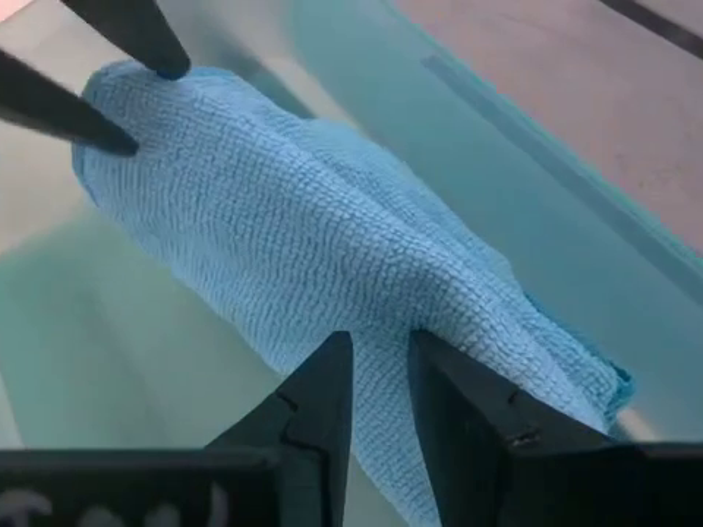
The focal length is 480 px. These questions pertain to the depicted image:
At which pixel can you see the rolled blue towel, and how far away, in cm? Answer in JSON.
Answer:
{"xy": [302, 233], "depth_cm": 12.5}

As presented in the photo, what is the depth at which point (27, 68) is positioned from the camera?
0.309 feet

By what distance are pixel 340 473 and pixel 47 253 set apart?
0.614 feet

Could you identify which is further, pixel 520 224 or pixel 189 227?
pixel 520 224

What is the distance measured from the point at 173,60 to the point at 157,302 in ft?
0.321

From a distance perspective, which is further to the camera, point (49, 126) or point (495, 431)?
point (49, 126)

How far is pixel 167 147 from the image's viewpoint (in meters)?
0.133

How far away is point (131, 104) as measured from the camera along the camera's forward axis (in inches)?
5.25

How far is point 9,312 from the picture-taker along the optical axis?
18.7 cm

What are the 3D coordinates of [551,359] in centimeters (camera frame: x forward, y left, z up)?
(11.5, -4.8, -2.3)

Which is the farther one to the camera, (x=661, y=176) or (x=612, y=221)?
(x=661, y=176)

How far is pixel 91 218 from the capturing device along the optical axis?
20.6 centimetres

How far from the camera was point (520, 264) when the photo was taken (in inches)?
7.25

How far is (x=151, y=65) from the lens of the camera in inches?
4.84

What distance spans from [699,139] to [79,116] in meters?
1.401

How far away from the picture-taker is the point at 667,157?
113.0 centimetres

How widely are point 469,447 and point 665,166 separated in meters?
1.293

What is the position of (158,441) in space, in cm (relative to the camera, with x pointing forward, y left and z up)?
(16.1, 6.7, -6.2)
